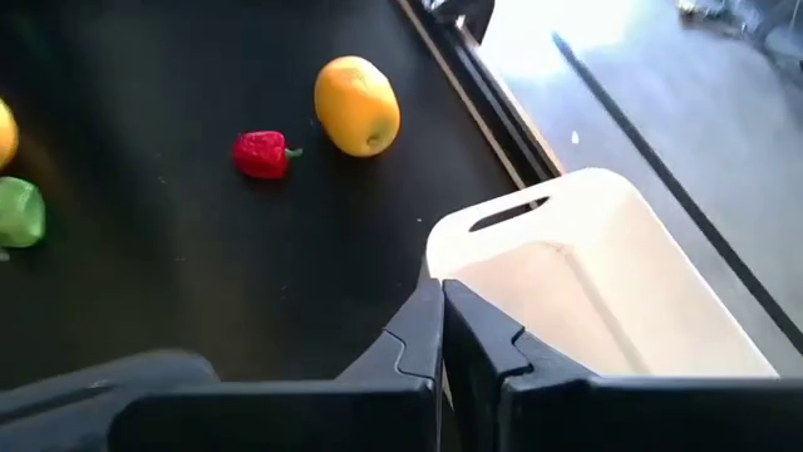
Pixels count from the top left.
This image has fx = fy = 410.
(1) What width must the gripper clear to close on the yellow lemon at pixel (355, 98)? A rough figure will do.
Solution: ~2 inches.
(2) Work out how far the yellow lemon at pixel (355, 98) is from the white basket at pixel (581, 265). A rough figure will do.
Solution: ~8 inches.
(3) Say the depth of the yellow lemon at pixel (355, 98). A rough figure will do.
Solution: ~11 inches.
